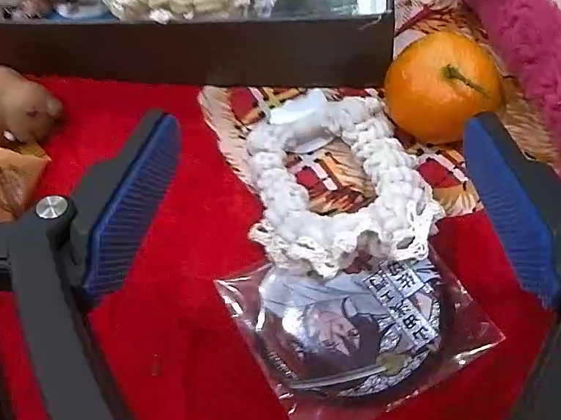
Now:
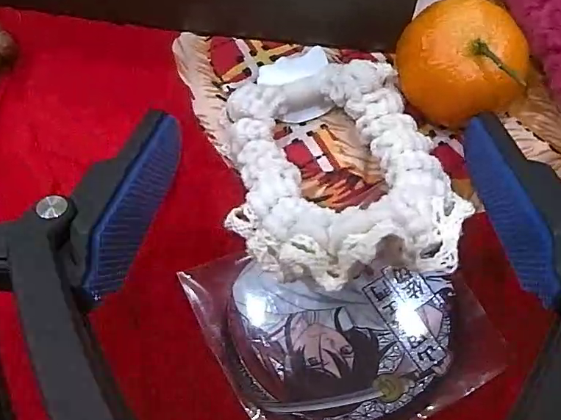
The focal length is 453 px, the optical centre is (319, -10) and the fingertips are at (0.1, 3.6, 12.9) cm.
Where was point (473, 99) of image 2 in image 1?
[450, 117]
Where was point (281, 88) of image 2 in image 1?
[289, 125]
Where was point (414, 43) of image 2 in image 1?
[397, 77]
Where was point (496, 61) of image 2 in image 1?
[467, 82]
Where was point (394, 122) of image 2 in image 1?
[381, 145]
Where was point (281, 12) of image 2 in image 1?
[286, 64]
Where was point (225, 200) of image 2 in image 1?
[249, 219]
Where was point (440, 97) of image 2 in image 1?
[421, 119]
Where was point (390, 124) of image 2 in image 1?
[378, 147]
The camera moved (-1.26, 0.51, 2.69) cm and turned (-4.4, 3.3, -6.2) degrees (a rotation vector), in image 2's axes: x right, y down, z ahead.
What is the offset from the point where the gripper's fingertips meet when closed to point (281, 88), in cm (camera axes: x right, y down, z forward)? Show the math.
In image 1: (289, 125)
Lens distortion: small
With the camera's turn undone = (289, 125) rotated by (4.4, -3.3, 6.2) degrees = (251, 83)
Shift in x = 251 − 281 = -30 px
Pixels from centre = 251 − 319 = -68 px
Depth = (focal length × move right − pixels from centre × move ahead) / shift = (453 × (-1.26) − (-68) × 2.69) / (-30) = (-570.78 − (-182.92)) / (-30) = -387.86 / (-30) = 12.9 cm
Right of the camera = (x − centre x) × depth / focal length = (281 − 319) × 12.9 / 453 = -1.1 cm
Down from the camera = (y − centre y) × depth / focal length = (88 − (-10)) × 12.9 / 453 = 2.8 cm
Offset = (right, down, depth) − fingertips = (-1.1, 2.8, 12.9) − (0.1, 3.6, 12.9) = (-1.2, -0.8, 0.0) cm
Between the fingers? yes
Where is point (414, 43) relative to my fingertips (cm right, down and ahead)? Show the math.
In image 1: (397, 77)
Lens distortion: small
With the camera's turn undone = (397, 77) rotated by (4.4, -3.3, 6.2) degrees = (362, 47)
Shift in x = 362 − 414 = -52 px
Pixels from centre = 362 − 319 = 43 px
Depth = (focal length × move right − pixels from centre × move ahead) / shift = (453 × (-1.26) − 43 × 2.69) / (-52) = (-570.78 − 115.67) / (-52) = -686.45 / (-52) = 13.2 cm
Right of the camera = (x − centre x) × depth / focal length = (414 − 319) × 13.2 / 453 = 2.8 cm
Down from the camera = (y − centre y) × depth / focal length = (43 − (-10)) × 13.2 / 453 = 1.5 cm
Offset = (right, down, depth) − fingertips = (2.8, 1.5, 13.2) − (0.1, 3.6, 12.9) = (2.7, -2.1, 0.3) cm
Between the fingers? no
